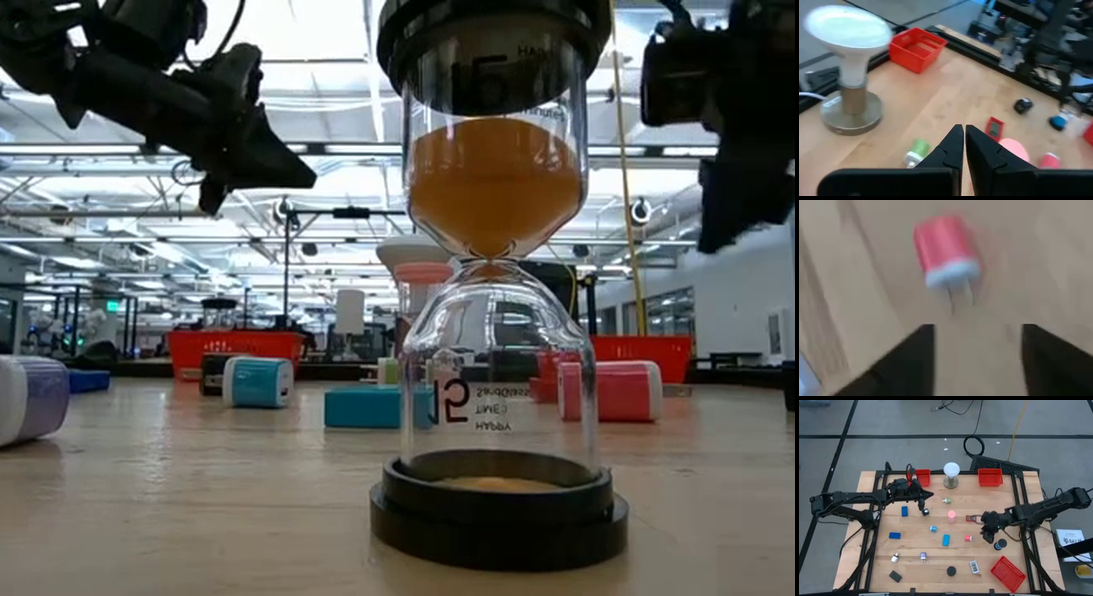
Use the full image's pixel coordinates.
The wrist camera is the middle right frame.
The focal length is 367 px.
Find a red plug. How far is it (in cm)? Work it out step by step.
Location: (947, 253)
Edges: (919, 260), (973, 245)
Span in pixels = √((973 - 919)² + (260 - 245)²) = 56 px
True span ≈ 3.2 cm
Depth = focal length · true span / span in pixels = 367 · 3.2 / 56 = 21.0 cm
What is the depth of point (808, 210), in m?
0.268
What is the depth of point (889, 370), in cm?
7.3
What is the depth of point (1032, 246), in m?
0.207
